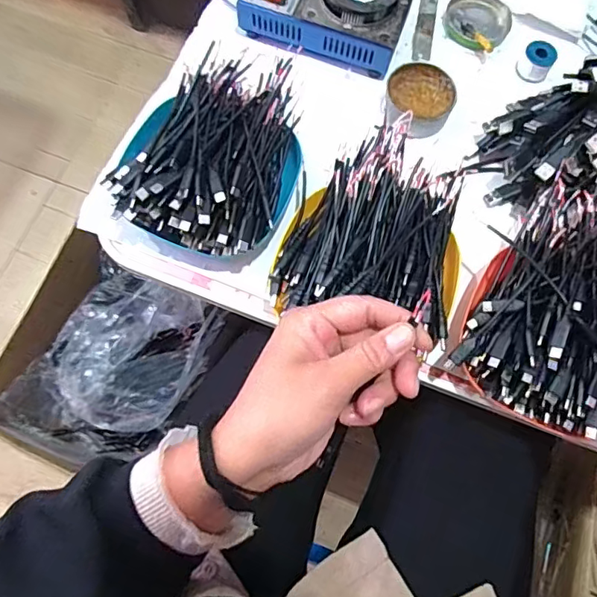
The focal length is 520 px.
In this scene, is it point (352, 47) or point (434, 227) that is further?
point (352, 47)

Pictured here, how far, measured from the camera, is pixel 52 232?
1.070 metres

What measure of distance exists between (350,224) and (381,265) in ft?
0.129

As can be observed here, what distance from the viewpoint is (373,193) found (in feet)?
1.309

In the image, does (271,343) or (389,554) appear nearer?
(271,343)

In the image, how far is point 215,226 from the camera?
0.395 meters

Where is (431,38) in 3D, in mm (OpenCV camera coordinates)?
(134, -262, 511)

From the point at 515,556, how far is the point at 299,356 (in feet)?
0.873

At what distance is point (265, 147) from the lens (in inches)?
16.74

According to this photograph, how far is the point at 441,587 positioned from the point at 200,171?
36.5cm

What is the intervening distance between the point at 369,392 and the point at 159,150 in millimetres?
242

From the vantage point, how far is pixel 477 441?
411 mm

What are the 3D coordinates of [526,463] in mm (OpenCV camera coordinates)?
(176, 126, 404)

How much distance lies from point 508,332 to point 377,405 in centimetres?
12.9

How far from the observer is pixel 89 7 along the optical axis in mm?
1216

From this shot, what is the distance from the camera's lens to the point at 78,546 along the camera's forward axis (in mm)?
291

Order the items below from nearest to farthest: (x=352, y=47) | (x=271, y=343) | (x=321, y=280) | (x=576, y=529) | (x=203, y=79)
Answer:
(x=271, y=343)
(x=321, y=280)
(x=203, y=79)
(x=352, y=47)
(x=576, y=529)

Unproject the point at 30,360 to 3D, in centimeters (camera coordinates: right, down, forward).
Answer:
(-37.1, 8.5, 74.5)

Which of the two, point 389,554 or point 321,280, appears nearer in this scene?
point 321,280

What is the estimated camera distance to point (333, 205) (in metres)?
0.398

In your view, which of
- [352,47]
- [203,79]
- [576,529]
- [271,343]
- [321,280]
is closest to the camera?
[271,343]

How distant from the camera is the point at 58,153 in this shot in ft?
3.722

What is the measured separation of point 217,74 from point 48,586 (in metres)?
0.362
